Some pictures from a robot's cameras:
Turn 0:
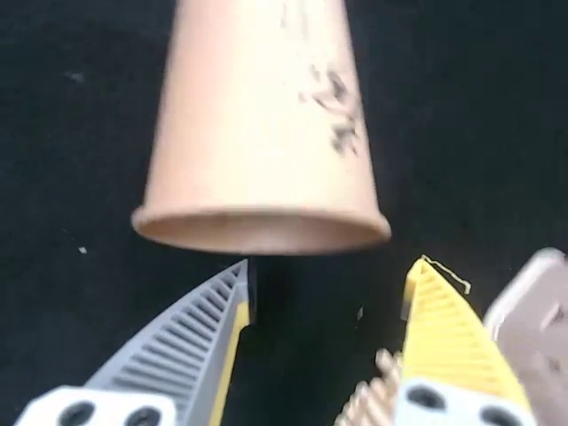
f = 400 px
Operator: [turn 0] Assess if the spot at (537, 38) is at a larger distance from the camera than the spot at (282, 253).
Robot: yes
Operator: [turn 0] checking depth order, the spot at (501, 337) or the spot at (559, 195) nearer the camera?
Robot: spot at (501, 337)
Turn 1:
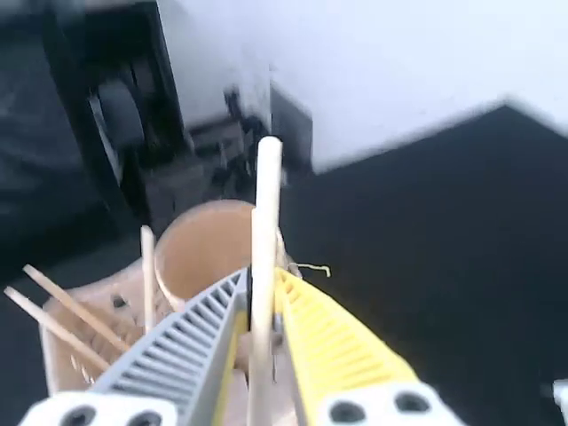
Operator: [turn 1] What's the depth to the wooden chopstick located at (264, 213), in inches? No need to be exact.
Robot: 5
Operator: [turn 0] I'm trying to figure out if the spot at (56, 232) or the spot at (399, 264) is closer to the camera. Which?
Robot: spot at (56, 232)
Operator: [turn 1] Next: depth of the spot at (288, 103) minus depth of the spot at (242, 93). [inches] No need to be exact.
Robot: -12
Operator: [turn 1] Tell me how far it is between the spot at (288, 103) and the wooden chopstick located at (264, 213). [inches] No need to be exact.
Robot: 50
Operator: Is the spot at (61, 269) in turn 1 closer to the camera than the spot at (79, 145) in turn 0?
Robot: no
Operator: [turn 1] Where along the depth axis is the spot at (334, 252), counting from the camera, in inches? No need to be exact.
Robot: 19
